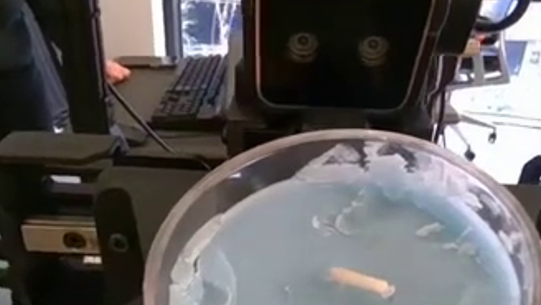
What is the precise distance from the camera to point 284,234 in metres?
0.081

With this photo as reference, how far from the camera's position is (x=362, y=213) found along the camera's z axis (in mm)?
82

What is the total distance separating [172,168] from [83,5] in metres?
0.471

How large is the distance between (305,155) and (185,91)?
1162mm

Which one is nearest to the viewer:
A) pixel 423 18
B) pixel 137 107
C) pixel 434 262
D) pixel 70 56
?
pixel 434 262

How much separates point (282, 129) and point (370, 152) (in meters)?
0.058

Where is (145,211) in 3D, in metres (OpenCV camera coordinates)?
(-0.030, 0.015, 0.131)

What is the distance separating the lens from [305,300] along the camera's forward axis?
0.240ft

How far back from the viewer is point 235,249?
3.14 inches

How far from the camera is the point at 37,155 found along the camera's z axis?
0.440 ft

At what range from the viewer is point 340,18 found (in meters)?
0.127

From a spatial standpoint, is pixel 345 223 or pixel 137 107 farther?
pixel 137 107

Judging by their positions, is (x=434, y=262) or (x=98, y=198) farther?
(x=98, y=198)

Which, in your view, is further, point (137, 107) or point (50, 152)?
point (137, 107)

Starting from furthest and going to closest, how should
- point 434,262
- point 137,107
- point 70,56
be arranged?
point 137,107
point 70,56
point 434,262

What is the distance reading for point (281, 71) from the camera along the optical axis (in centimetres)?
13.6

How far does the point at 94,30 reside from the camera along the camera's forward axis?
565mm

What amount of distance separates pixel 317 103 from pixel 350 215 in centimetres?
6.5

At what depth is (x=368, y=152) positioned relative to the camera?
86 mm

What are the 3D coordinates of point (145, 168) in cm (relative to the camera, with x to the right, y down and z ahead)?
(-3.1, 0.4, 13.4)

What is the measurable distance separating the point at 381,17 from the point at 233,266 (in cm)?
7.6

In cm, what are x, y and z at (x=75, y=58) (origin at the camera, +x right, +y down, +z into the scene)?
(-20.2, -9.6, 56.8)
